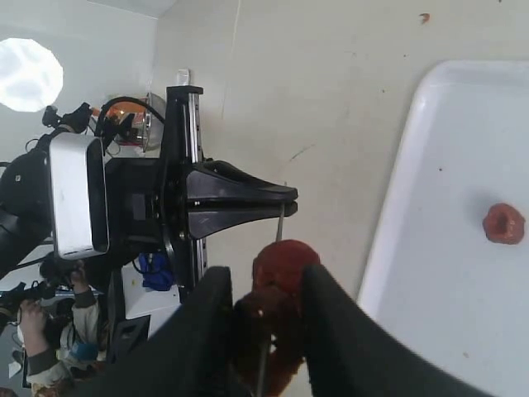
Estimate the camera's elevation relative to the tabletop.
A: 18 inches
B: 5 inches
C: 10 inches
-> C
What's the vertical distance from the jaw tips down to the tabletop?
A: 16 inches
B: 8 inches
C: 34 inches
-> B
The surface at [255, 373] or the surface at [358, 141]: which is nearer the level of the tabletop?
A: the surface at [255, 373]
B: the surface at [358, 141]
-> B
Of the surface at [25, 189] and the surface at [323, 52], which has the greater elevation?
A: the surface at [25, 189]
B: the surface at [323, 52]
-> A
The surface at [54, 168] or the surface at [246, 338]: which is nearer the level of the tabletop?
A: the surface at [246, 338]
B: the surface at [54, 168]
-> A
